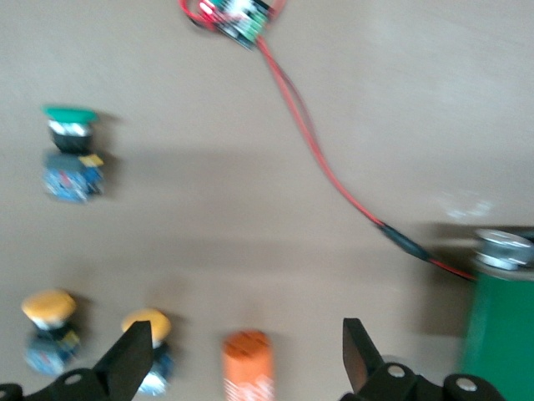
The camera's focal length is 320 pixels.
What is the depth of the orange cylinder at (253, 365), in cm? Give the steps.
Actual size ≈ 4.8 cm
Edges: (224, 366), (273, 365)
Size in pixels = √((273 - 224)² + (366 - 365)²) = 49 px
Distance = focal length · actual size / size in pixels = 320 · 4.8 / 49 = 31.3 cm
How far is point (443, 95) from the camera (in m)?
0.266
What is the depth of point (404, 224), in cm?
29.4
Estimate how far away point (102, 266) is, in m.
0.325
